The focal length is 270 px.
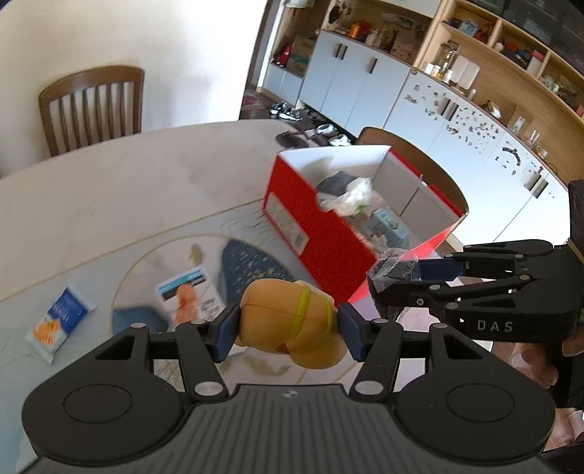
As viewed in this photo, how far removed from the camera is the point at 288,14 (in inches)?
86.04

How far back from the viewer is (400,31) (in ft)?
5.677

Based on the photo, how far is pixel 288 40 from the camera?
93.88 inches

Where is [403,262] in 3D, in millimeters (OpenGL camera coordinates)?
(86, -14, -197)

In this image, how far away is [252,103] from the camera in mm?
2606

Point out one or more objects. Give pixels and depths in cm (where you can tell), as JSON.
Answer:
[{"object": "yellow-green band", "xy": [299, 313]}, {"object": "pale marble tabletop", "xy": [110, 197], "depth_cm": 37.3}]

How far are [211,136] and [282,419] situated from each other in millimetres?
610

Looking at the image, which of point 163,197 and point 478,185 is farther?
point 478,185

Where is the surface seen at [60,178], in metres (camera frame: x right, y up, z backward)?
(-0.429, 0.122, -0.361)

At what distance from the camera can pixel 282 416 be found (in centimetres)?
5.1

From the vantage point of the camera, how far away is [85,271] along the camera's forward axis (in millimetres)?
283

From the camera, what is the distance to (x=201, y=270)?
0.325m

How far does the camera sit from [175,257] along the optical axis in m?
0.342

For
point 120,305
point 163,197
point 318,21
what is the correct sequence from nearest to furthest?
1. point 120,305
2. point 163,197
3. point 318,21

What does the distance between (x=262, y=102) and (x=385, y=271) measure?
297.3 centimetres

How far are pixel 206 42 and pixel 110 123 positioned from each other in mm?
546

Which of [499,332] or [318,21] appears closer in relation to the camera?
[499,332]

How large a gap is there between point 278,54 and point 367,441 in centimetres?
322.7
